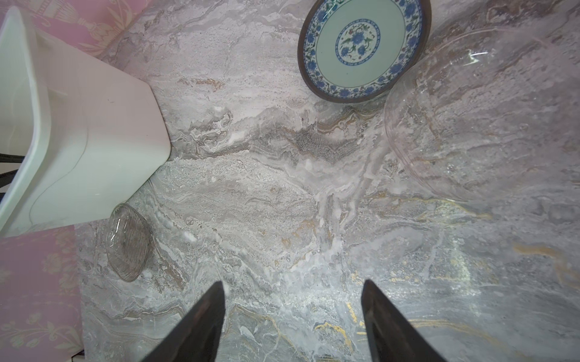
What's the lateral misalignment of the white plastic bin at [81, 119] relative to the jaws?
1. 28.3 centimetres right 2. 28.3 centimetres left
2
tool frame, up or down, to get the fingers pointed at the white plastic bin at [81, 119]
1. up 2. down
1
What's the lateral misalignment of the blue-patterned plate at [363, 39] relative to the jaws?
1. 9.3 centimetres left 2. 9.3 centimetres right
2
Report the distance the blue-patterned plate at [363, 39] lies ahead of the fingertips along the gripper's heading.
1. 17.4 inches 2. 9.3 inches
2
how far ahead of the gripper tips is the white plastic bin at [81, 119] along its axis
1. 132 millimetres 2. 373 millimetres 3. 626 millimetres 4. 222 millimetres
4
